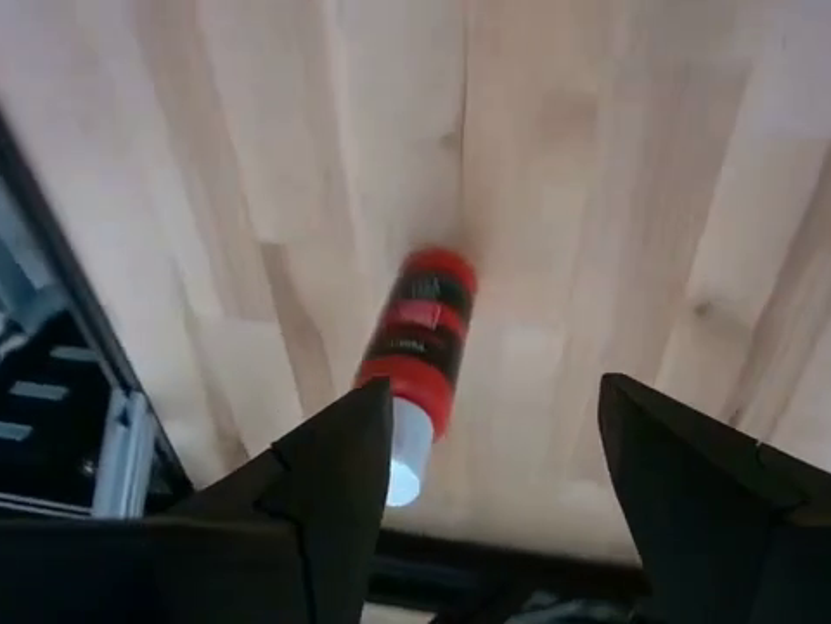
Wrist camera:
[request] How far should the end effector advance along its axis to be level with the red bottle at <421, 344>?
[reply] Around 7.8 cm
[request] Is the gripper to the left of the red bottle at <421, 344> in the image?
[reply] No
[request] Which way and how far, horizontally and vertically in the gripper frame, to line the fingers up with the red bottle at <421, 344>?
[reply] Left by 2.2 cm, down by 2.1 cm
